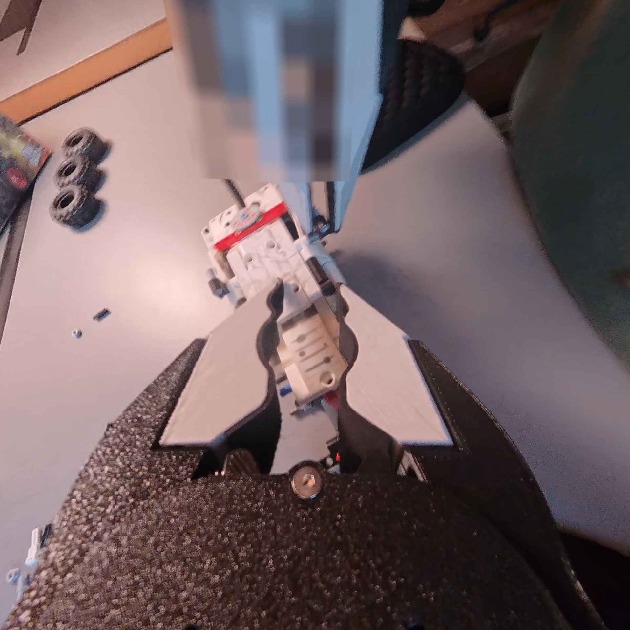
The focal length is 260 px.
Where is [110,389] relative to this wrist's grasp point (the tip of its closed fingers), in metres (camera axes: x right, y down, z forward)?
(-0.196, 0.086, 0.101)

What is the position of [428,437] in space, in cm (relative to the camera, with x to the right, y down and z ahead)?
(2.8, 3.0, 6.5)

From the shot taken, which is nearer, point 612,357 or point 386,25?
point 386,25

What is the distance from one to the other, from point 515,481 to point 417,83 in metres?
0.346

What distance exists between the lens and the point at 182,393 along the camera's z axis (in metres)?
0.075

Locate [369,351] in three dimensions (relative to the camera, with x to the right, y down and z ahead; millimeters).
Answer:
(19, 13, 91)

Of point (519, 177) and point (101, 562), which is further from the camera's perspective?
point (519, 177)

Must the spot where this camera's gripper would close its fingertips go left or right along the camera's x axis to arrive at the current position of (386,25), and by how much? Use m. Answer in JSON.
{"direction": "right", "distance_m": 0.030}

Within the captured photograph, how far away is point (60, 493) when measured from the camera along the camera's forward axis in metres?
0.228

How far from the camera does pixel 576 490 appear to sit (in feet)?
0.511

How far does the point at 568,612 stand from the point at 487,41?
6.437 ft

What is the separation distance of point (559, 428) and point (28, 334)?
0.505m

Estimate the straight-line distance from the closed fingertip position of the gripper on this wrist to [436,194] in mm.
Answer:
174

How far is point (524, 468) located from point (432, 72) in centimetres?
35.5

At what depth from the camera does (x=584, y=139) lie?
0.165 meters

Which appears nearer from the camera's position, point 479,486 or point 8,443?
point 479,486

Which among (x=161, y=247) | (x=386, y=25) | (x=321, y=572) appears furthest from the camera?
(x=161, y=247)

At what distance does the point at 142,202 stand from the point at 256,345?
351mm

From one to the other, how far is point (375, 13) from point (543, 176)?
17.3 cm

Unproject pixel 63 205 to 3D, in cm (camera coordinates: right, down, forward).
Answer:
(-32.8, -14.3, 34.4)

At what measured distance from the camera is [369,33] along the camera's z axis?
11.1 cm

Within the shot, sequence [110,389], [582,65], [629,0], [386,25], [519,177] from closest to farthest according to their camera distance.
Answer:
[386,25], [629,0], [582,65], [519,177], [110,389]

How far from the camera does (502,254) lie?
21.2 centimetres

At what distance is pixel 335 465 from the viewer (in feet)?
0.619

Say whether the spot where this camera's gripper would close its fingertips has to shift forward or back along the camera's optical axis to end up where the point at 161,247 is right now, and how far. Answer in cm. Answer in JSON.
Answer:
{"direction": "forward", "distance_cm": 15.0}

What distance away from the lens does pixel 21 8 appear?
61.1 centimetres

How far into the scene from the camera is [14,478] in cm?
24.4
